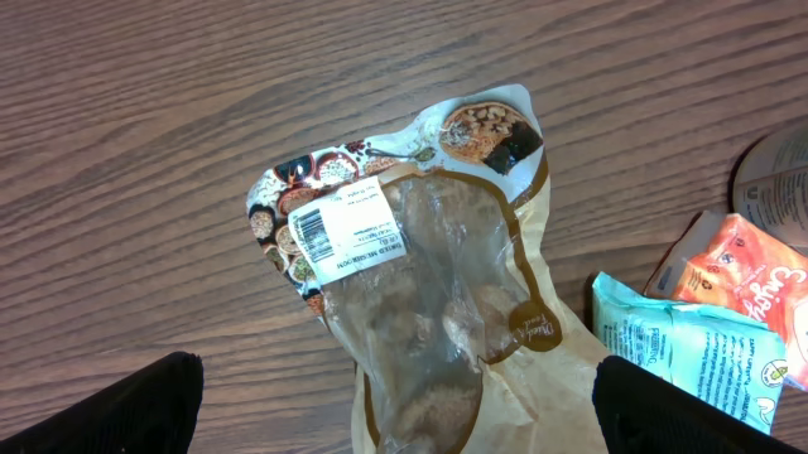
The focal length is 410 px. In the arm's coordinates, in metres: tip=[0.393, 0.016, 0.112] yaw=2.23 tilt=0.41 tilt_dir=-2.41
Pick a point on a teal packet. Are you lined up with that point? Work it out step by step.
Teal packet: at (668, 353)
Going straight down, the gripper lands at: (407, 297)
Offset right in the picture ≈ 0.112 m
Offset up in the picture ≈ -0.021 m
Picture right, in the arm's axes = (cos(yaw), sin(yaw)) = (cos(2.23), sin(2.23)) = (-0.612, 0.790)
Picture up, in the arm's axes = (-sin(yaw), cos(yaw)) = (-0.790, -0.612)
Move = offset right × picture right + offset up × picture up = 0.112 × (-0.612, 0.790) + (-0.021) × (-0.790, -0.612) = (-0.052, 0.101) m
Goal = tip + move = (0.393, 0.016) + (-0.052, 0.101) = (0.341, 0.117) m
Distance to move = √((-0.052)² + 0.101²) = 0.114 m
Lined up (within 0.02 m)? 0.114 ≥ 0.02, so no
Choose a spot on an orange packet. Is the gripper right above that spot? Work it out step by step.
Orange packet: at (745, 284)
Going straight down, the gripper lands at: (407, 297)
Offset right in the picture ≈ 0.149 m
Offset up in the picture ≈ 0.009 m
Picture right, in the arm's axes = (cos(yaw), sin(yaw)) = (cos(2.23), sin(2.23)) = (-0.612, 0.790)
Picture up, in the arm's axes = (-sin(yaw), cos(yaw)) = (-0.790, -0.612)
Move = offset right × picture right + offset up × picture up = 0.149 × (-0.612, 0.790) + 0.009 × (-0.790, -0.612) = (-0.098, 0.112) m
Goal = tip + move = (0.393, 0.016) + (-0.098, 0.112) = (0.295, 0.128) m
Distance to move = √((-0.098)² + 0.112²) = 0.149 m
Lined up (within 0.02 m)? 0.149 ≥ 0.02, so no
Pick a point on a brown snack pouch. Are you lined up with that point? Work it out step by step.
Brown snack pouch: at (445, 284)
Going straight down, the gripper lands at: (407, 297)
Offset right in the picture ≈ 0.017 m
Offset up in the picture ≈ 0.007 m
Picture right, in the arm's axes = (cos(yaw), sin(yaw)) = (cos(2.23), sin(2.23)) = (-0.612, 0.790)
Picture up, in the arm's axes = (-sin(yaw), cos(yaw)) = (-0.790, -0.612)
Move = offset right × picture right + offset up × picture up = 0.017 × (-0.612, 0.790) + 0.007 × (-0.790, -0.612) = (-0.016, 0.009) m
Goal = tip + move = (0.393, 0.016) + (-0.016, 0.009) = (0.377, 0.025) m
Distance to move = √((-0.016)² + 0.009²) = 0.018 m
Lined up (within 0.02 m)? 0.018 < 0.02, so yes
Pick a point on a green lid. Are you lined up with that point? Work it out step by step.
Green lid: at (777, 177)
Going straight down, the gripper lands at: (407, 297)
Offset right in the picture ≈ 0.162 m
Offset up in the picture ≈ 0.055 m
Picture right, in the arm's axes = (cos(yaw), sin(yaw)) = (cos(2.23), sin(2.23)) = (-0.612, 0.790)
Picture up, in the arm's axes = (-sin(yaw), cos(yaw)) = (-0.790, -0.612)
Move = offset right × picture right + offset up × picture up = 0.162 × (-0.612, 0.790) + 0.055 × (-0.790, -0.612) = (-0.143, 0.094) m
Goal = tip + move = (0.393, 0.016) + (-0.143, 0.094) = (0.250, 0.110) m
Distance to move = √((-0.143)² + 0.094²) = 0.171 m
Lined up (within 0.02 m)? 0.171 ≥ 0.02, so no
